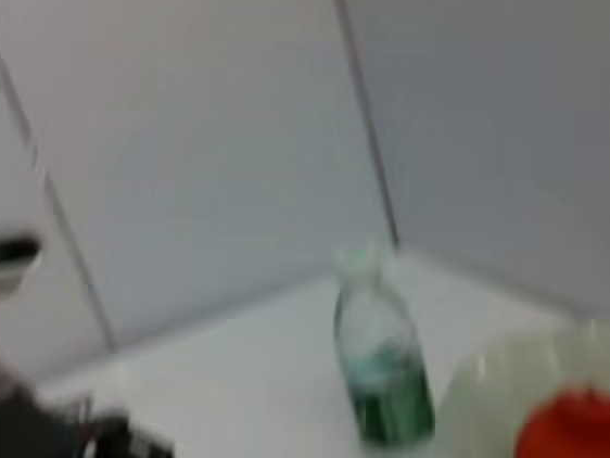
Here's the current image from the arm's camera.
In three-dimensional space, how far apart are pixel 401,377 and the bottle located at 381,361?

I'd say 1.8 cm.

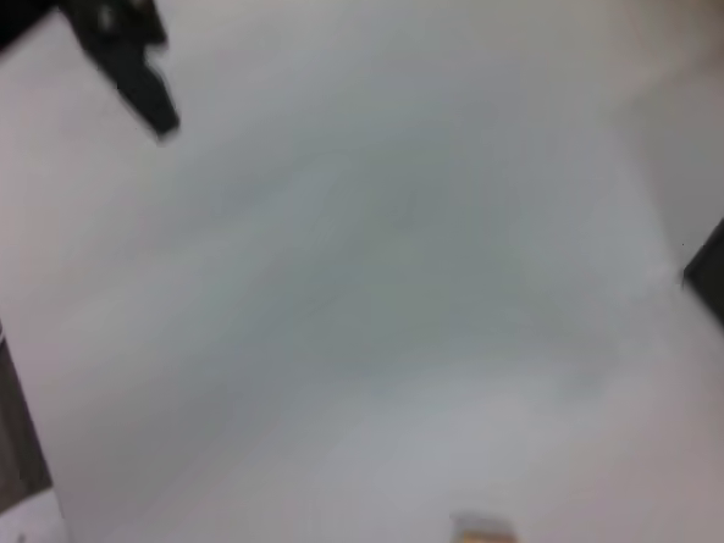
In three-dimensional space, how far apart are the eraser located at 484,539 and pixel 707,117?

I'd say 20.0 cm.

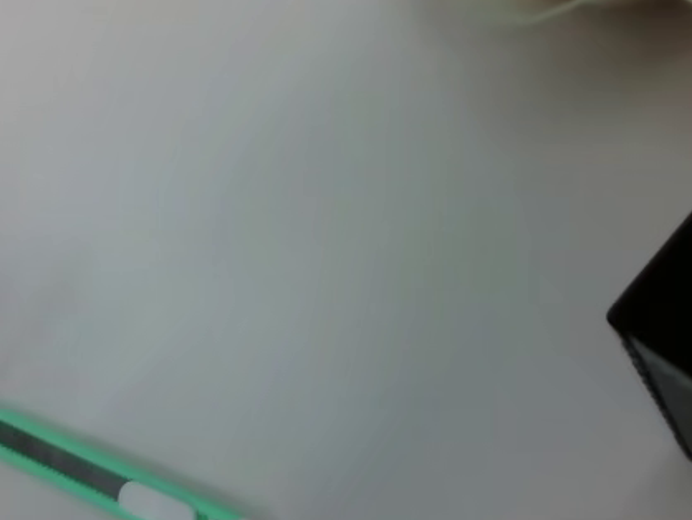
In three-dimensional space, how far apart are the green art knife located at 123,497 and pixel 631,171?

I'd say 17.6 cm.

